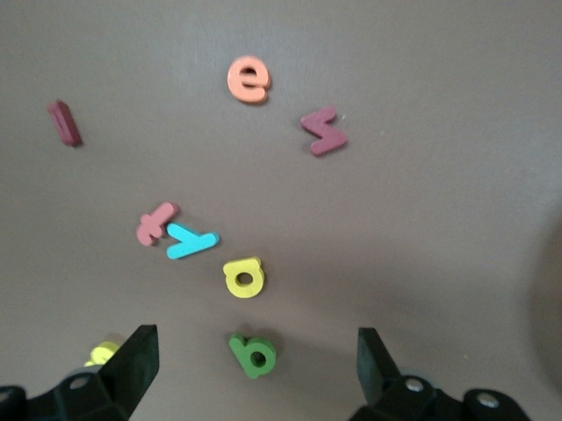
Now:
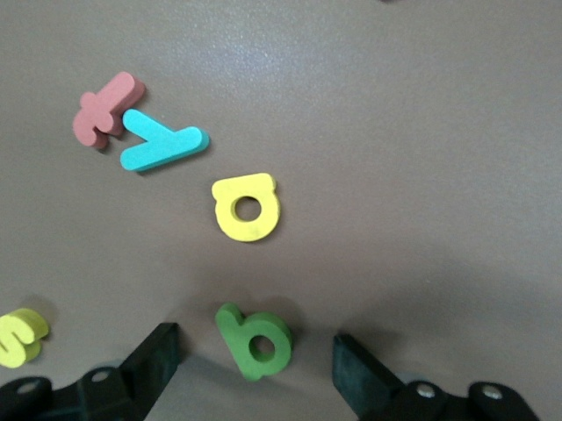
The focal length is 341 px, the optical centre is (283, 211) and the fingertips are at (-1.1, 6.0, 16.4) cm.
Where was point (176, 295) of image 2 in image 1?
[203, 330]
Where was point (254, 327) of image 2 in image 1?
[252, 347]
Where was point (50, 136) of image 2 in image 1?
[123, 240]
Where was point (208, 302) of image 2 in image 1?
[224, 333]
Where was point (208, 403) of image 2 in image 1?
[226, 394]
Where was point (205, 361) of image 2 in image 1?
[224, 369]
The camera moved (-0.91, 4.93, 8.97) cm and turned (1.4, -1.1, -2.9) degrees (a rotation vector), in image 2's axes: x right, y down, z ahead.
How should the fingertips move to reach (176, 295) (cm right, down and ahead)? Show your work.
Match in image 1: (203, 330)
Lens distortion: small
With the camera's turn undone = (203, 330) rotated by (-1.4, 1.1, 2.9) degrees = (203, 335)
Shift in y = 335 - 295 = 40 px
Pixels from centre = 335 - 211 = 124 px
Depth = (focal length * move down - pixels from centre * move ahead) / shift = (341 * 4.93 - 124 * 8.97) / 40 = (1681.13 - 1112.28) / 40 = 568.85 / 40 = 14.2 cm
Right of the camera = (x - centre x) * depth / focal length = (176 - 283) * 14.2 / 341 = -4.5 cm
Down from the camera = (y - centre y) * depth / focal length = (295 - 211) * 14.2 / 341 = 3.5 cm
From the fingertips = (right, down, depth) - fingertips = (-4.5, 3.5, 14.2) - (-1.1, 6.0, 16.4) = (-3.4, -2.5, -2.2) cm
Would the fingertips close on that exact spot? no
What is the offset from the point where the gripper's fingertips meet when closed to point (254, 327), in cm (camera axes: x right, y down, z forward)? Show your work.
Match in image 1: (252, 347)
Lens distortion: small
With the camera's turn undone = (252, 347) rotated by (-1.4, 1.1, 2.9) degrees = (251, 355)
Shift in y = 355 - 327 = 28 px
Pixels from centre = 355 - 211 = 144 px
Depth = (focal length * move down - pixels from centre * move ahead) / shift = (341 * 4.93 - 144 * 8.97) / 28 = (1681.13 - 1291.68) / 28 = 389.45 / 28 = 13.9 cm
Right of the camera = (x - centre x) * depth / focal length = (254 - 283) * 13.9 / 341 = -1.2 cm
Down from the camera = (y - centre y) * depth / focal length = (327 - 211) * 13.9 / 341 = 4.7 cm
From the fingertips = (right, down, depth) - fingertips = (-1.2, 4.7, 13.9) - (-1.1, 6.0, 16.4) = (-0.1, -1.3, -2.5) cm
Would the fingertips close on that exact spot? maybe
